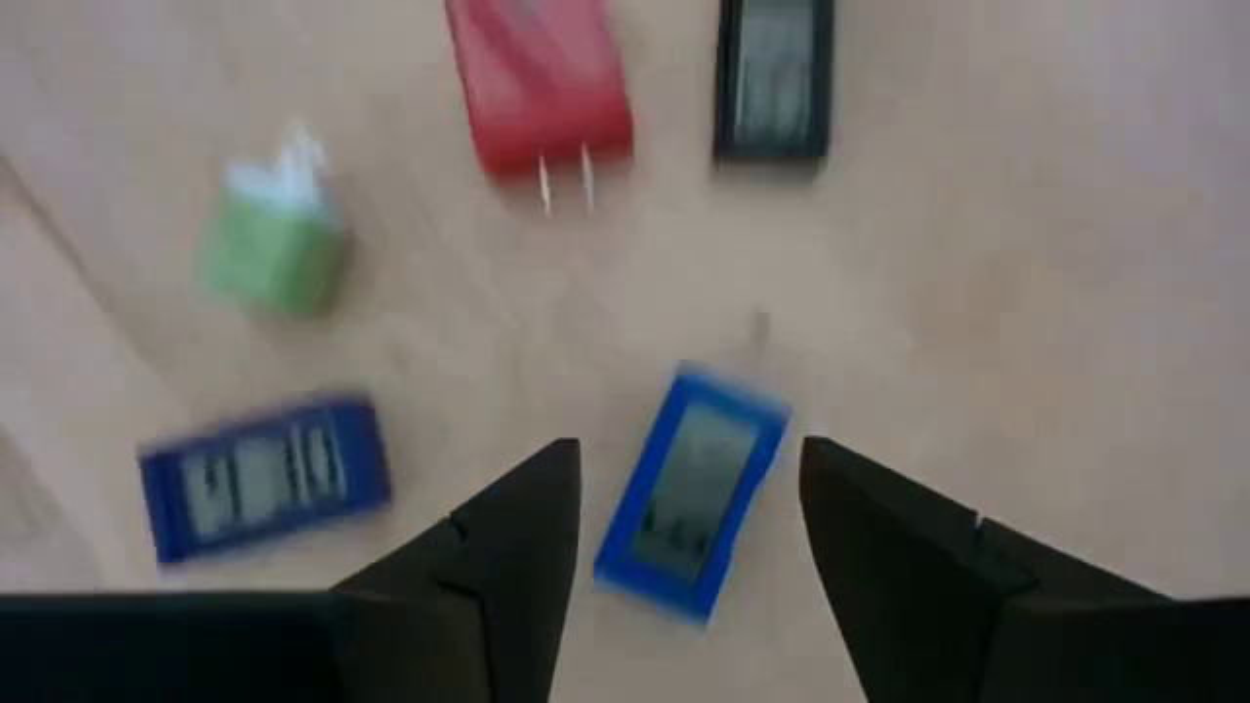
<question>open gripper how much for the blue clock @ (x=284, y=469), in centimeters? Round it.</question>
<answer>3cm</answer>
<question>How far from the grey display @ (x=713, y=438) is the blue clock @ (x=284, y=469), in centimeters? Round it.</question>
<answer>12cm</answer>
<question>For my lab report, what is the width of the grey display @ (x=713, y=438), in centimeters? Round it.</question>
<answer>2cm</answer>
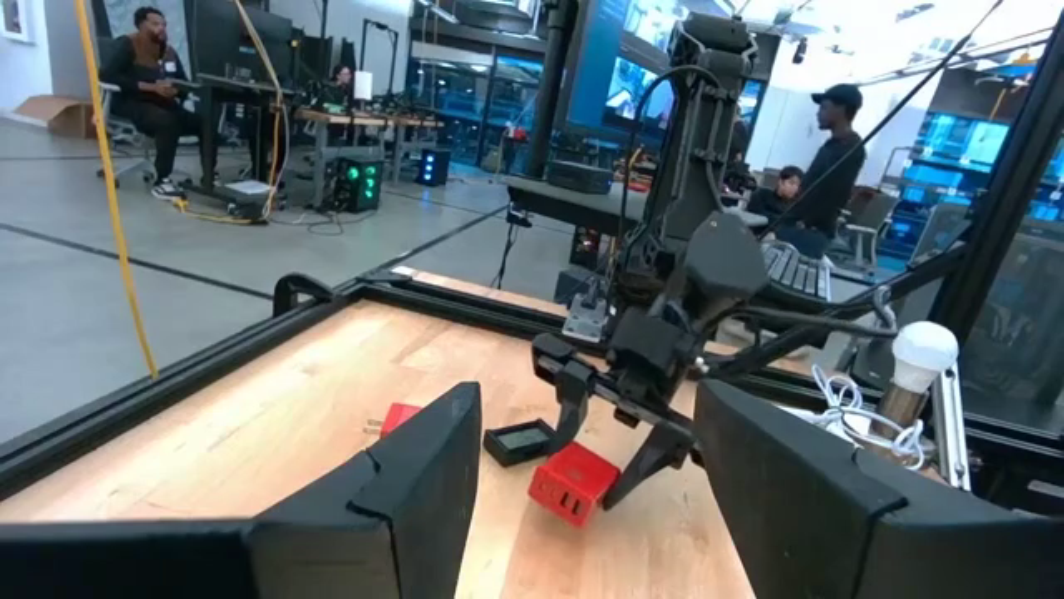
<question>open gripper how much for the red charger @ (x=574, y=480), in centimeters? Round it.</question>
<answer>4cm</answer>
